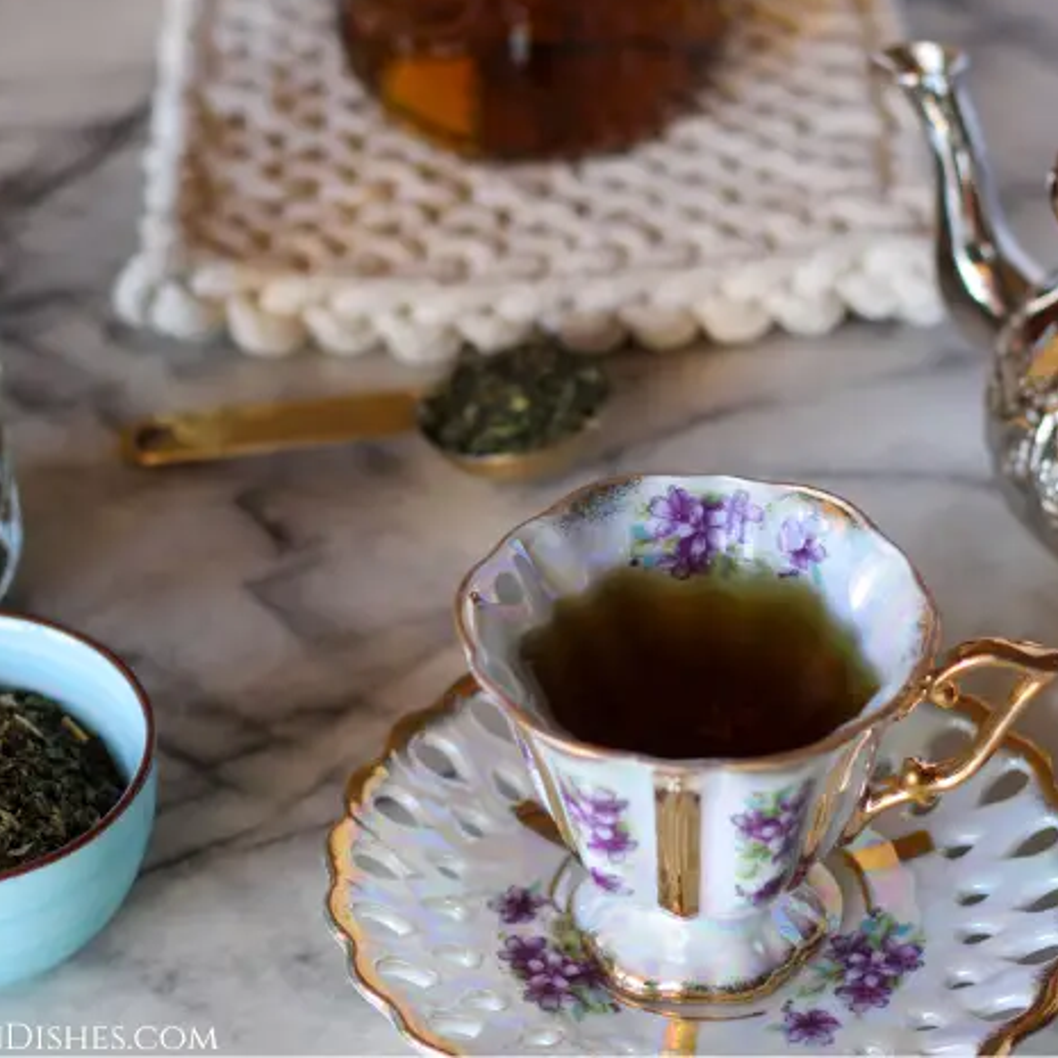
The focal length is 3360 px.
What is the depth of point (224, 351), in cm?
82.2
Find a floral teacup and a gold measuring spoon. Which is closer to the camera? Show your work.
Floral teacup: pixel (722, 822), depth ≈ 60.3 cm
Gold measuring spoon: pixel (392, 417), depth ≈ 78.7 cm
Depths: 60.3 < 78.7
Answer: floral teacup
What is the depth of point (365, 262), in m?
0.824
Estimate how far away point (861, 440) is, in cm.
79.3
